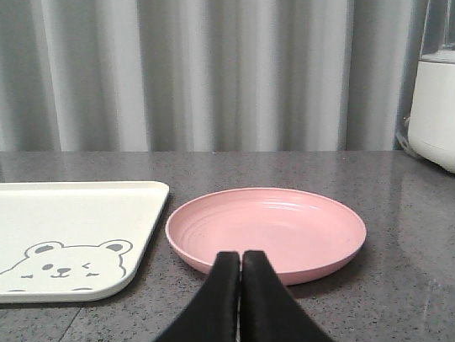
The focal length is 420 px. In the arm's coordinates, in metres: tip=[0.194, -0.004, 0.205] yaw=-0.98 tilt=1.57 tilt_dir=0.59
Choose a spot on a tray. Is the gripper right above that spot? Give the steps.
Tray: pixel (54, 241)
Where the gripper would land: below the image
Offset right in the image ≈ -0.197 m
Offset up in the image ≈ 0.285 m
Image right, in the arm's axes = (cos(yaw), sin(yaw)) = (cos(-0.98), sin(-0.98)) = (0.557, -0.830)
Image up, in the arm's axes = (-sin(yaw), cos(yaw)) = (0.830, 0.557)
Move = offset right × image right + offset up × image up = -0.197 × (0.557, -0.830) + 0.285 × (0.830, 0.557) = (0.127, 0.322) m
New position = tip + move = (0.194, -0.004) + (0.127, 0.322) = (0.321, 0.318) m
Length of the move = √(0.127² + 0.322²) = 0.346 m
Lined up (within 0.02 m)? 0.346 ≥ 0.02, so no
